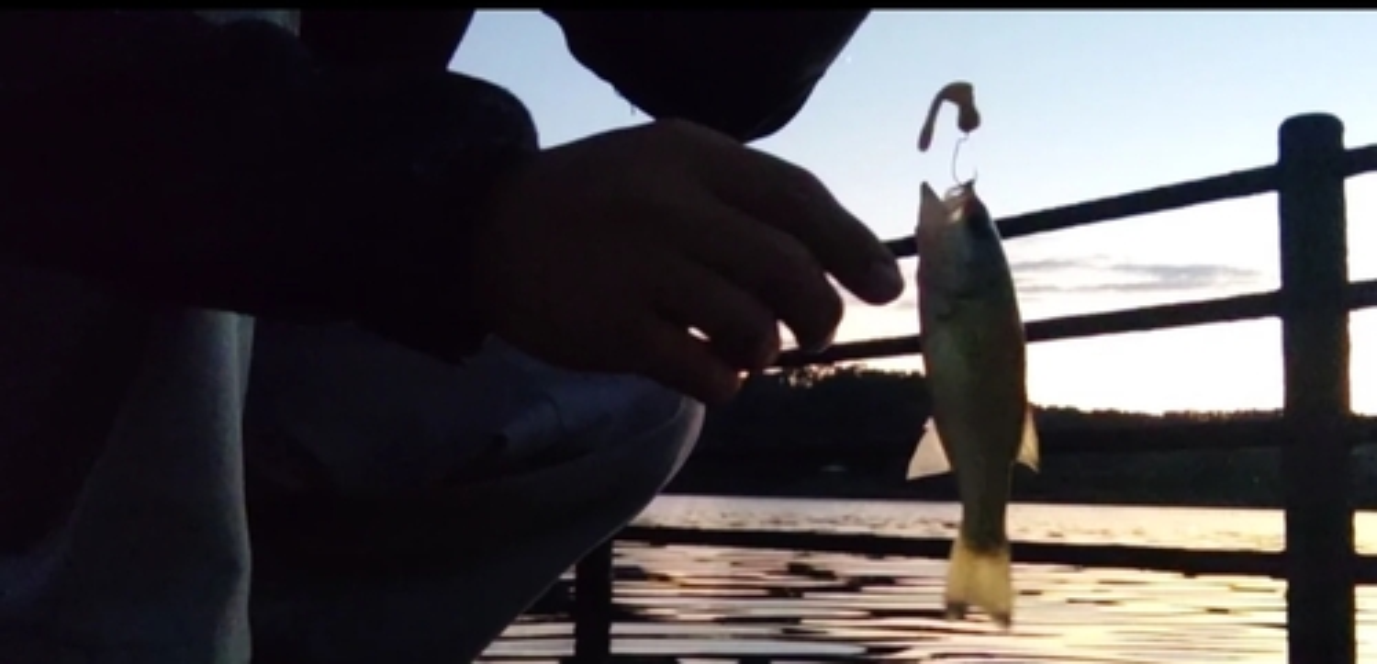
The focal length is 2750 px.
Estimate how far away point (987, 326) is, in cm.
109.6
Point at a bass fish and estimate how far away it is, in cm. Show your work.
Position in the image: (970, 392)
Opposite edges: (959, 188), (998, 624)
Size in the image = √((998 - 959)² + (624 - 188)²) = 438 px
Physical size ≈ 17.5 cm
Depth = focal length · physical size / size in the image = 2750 · 17.5 / 438 = 109.9 cm
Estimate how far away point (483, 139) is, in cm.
89.6
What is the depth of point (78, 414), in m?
1.080
